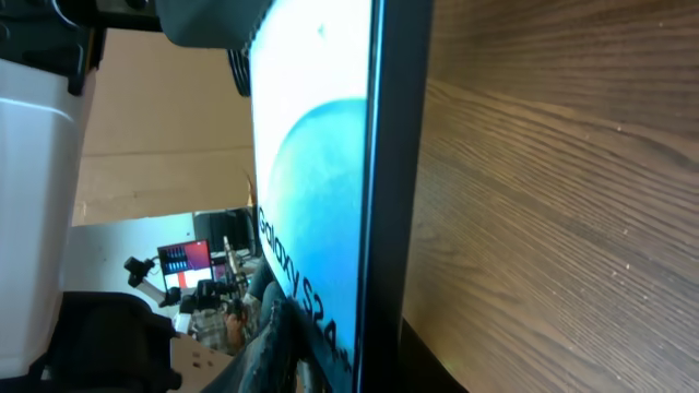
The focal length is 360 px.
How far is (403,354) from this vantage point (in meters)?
0.066

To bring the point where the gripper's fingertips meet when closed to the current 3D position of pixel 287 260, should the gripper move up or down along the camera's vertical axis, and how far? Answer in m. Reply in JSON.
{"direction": "up", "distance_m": 0.017}

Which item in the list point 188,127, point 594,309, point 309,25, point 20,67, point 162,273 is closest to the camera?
point 309,25

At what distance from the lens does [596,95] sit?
229 millimetres

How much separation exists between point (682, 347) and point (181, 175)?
79.1 cm

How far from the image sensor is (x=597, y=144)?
9.15 inches

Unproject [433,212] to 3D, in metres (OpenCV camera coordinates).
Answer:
(0.098, 0.020, 0.401)

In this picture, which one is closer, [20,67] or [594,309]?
[20,67]

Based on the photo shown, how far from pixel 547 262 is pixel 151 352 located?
0.315 m

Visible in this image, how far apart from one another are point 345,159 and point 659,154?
0.234 metres

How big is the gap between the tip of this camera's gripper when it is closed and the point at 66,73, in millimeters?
163

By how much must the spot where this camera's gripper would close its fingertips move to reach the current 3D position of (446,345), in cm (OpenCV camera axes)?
(11.6, 14.1, 31.6)

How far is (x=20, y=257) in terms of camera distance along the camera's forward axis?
0.171 metres

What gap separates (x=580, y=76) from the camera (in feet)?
0.777

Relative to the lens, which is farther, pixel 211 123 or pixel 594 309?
pixel 211 123

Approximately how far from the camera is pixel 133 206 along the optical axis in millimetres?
740

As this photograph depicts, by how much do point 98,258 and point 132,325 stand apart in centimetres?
320.7

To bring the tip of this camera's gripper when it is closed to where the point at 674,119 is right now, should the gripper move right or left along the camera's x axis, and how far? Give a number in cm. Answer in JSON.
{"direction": "right", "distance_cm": 18.3}

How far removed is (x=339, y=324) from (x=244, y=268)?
2340mm

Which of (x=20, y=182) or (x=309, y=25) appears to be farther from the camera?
(x=20, y=182)

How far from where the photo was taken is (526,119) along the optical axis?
0.279 m

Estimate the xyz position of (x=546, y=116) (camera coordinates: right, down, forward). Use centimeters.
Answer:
(14.9, -5.8, 26.3)

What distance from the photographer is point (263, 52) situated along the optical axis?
0.098 meters

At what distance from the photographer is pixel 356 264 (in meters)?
0.057

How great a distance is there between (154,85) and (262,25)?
28.33 inches

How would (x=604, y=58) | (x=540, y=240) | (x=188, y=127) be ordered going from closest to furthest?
(x=604, y=58)
(x=540, y=240)
(x=188, y=127)

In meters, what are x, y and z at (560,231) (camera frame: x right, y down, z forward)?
(0.161, 0.028, 0.264)
